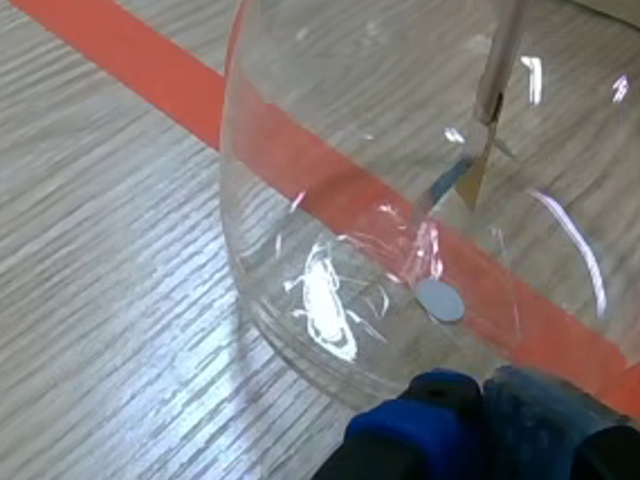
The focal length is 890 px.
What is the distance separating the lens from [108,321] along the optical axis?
187mm

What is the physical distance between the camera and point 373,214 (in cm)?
19.9

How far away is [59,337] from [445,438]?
0.335 ft

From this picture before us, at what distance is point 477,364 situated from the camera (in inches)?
6.82

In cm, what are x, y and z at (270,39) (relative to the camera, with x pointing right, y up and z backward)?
(-1.2, 5.0, -23.7)

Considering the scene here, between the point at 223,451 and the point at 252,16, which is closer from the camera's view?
the point at 223,451

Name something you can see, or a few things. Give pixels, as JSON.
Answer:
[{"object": "clear glass flask", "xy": [495, 155]}, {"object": "thin rod", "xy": [515, 3]}]

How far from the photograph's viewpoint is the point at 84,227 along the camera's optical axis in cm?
20.3

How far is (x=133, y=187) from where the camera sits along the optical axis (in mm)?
211

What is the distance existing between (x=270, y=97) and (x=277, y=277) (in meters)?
0.05

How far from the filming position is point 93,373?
178 millimetres

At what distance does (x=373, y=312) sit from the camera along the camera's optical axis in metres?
0.18

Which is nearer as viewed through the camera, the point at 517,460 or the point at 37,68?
the point at 517,460

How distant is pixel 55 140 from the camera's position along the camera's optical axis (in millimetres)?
220

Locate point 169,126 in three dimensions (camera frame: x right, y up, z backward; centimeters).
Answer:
(-3.6, 2.7, -22.5)

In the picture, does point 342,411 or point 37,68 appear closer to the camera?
point 342,411

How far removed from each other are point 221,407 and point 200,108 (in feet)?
0.28

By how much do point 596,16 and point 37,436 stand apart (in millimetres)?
184
